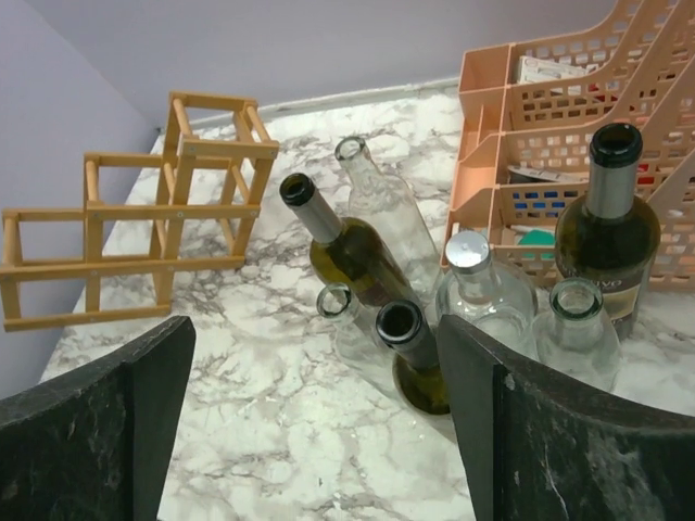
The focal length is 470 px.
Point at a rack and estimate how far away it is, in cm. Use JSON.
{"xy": [191, 152], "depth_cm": 58.0}
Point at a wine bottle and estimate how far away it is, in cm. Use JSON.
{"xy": [403, 328], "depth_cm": 28.7}
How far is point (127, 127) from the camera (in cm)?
104.9
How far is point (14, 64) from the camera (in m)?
0.836
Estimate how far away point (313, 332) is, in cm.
65.3
